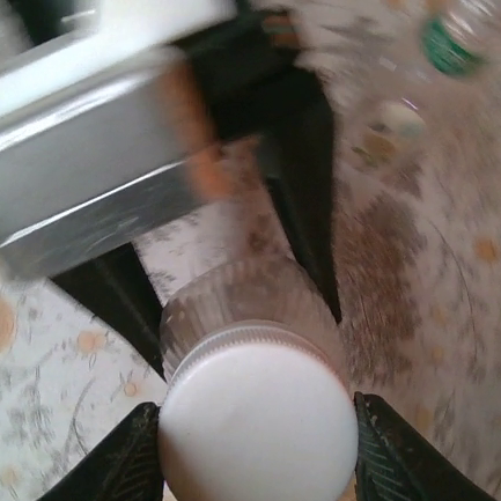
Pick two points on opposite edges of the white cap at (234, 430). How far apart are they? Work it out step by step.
True size ≈ 3.8 cm
Edge pixels: (159, 430), (356, 430)
Apparent size = 356 - 159 = 197 px
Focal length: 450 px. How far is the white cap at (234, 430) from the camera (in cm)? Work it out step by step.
Depth = focal length × true size / apparent size = 450 × 3.8 / 197 = 8.7 cm
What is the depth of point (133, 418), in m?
0.082
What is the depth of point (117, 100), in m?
0.062
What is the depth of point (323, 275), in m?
0.153
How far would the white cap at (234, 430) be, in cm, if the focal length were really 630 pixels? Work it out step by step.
Depth = focal length × true size / apparent size = 630 × 3.8 / 197 = 12.2 cm
